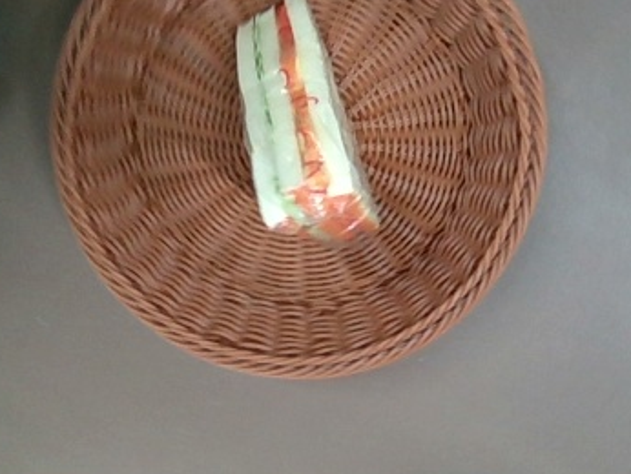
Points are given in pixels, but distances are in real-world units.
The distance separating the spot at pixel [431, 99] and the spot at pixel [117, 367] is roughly 29.6 cm.
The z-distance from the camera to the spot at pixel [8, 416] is 53.7 cm.
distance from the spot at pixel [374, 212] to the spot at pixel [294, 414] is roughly 19.3 cm
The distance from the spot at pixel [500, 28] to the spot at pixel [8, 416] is 44.8 cm.
